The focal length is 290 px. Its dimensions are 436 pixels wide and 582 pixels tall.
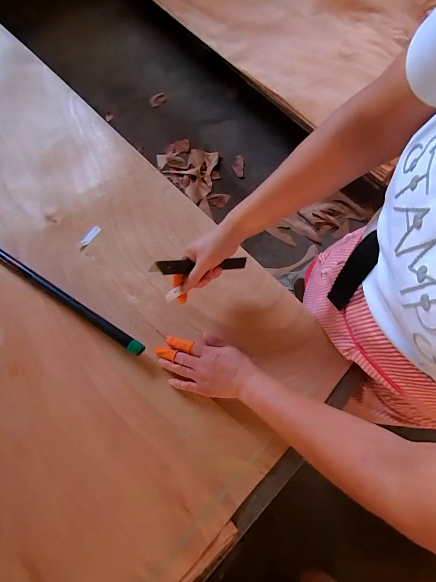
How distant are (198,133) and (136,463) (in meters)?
1.70

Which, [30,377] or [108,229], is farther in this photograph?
[108,229]

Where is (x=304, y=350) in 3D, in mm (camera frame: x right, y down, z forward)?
(150, 103, 501)

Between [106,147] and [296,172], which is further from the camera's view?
[106,147]

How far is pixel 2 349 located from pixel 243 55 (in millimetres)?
1598

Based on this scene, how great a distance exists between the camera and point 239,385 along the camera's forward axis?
1.370 feet

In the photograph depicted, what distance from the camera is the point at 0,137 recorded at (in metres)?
0.64

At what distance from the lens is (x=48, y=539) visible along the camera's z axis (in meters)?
0.40

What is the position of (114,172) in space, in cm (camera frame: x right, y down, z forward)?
(-22.0, -25.2, 61.5)

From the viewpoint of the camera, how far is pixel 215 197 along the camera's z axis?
1.52m

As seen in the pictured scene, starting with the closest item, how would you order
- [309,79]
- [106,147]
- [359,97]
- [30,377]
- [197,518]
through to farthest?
[359,97] < [197,518] < [30,377] < [106,147] < [309,79]

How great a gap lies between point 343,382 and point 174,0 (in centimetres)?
219.3

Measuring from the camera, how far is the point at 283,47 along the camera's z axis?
1.42 m

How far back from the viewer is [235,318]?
1.681 ft

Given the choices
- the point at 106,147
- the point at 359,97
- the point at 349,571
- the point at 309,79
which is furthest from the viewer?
the point at 309,79

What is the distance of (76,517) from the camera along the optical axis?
40.6 cm

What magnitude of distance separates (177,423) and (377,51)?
6.190ft

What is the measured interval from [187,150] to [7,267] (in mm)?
1377

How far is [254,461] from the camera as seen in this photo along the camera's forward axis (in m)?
0.44

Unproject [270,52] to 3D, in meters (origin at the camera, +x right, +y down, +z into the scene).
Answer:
(0.254, -1.158, 1.409)

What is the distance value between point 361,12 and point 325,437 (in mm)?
2076

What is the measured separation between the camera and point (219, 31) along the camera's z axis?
151.1 centimetres
